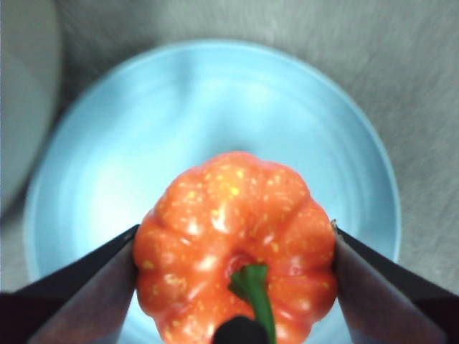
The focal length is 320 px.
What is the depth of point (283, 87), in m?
0.20
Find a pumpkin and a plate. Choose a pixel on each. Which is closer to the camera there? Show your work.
Pumpkin: at (236, 244), depth: about 10.2 cm
Plate: at (101, 165), depth: about 19.7 cm
Depths: 10.2 < 19.7
Closer: pumpkin
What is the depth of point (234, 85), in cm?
20.2
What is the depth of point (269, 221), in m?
0.10
